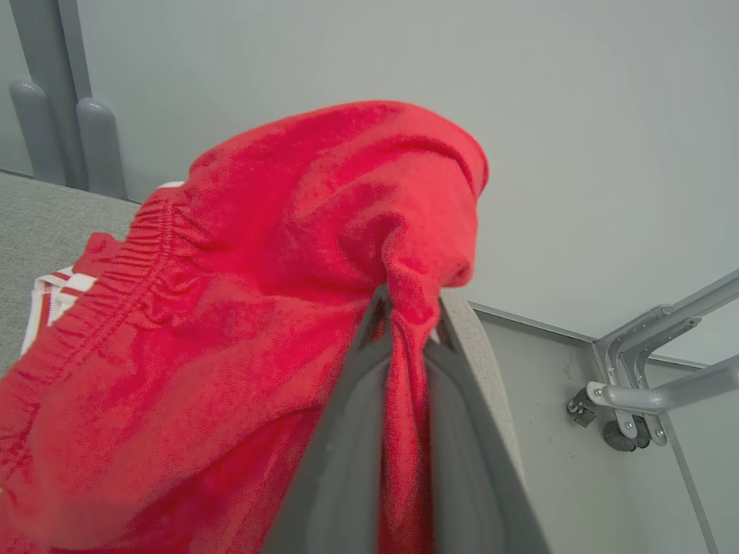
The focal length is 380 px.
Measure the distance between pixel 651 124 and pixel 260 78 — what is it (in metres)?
0.486

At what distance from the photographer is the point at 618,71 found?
0.401m

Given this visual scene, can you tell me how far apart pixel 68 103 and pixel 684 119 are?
29.48 inches

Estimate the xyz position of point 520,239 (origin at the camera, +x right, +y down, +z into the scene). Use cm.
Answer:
(26.4, -6.6, 63.2)

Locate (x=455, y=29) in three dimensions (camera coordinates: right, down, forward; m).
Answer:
(0.089, -0.261, 0.379)

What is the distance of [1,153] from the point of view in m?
0.508

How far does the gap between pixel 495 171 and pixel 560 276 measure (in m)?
0.280

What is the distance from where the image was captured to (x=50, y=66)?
41.6 centimetres

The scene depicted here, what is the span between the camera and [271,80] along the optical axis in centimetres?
42.7

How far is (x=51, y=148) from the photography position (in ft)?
1.591

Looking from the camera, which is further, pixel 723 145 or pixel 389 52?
pixel 723 145

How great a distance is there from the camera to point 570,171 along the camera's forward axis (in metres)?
0.514

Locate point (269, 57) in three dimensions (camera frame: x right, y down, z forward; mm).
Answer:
(-107, -236, 408)

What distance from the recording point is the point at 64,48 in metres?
0.404

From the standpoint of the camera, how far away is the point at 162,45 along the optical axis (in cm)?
39.9

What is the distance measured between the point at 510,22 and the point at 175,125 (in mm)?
404

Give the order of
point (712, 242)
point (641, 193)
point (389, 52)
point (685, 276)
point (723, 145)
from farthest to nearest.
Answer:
point (685, 276), point (712, 242), point (641, 193), point (723, 145), point (389, 52)

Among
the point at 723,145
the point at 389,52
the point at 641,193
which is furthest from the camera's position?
the point at 641,193

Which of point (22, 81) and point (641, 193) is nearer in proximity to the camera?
point (22, 81)

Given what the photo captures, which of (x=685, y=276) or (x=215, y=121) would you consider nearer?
(x=215, y=121)

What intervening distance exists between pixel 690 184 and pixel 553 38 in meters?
0.330

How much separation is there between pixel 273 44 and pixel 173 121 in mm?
165

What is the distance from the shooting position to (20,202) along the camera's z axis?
234 mm
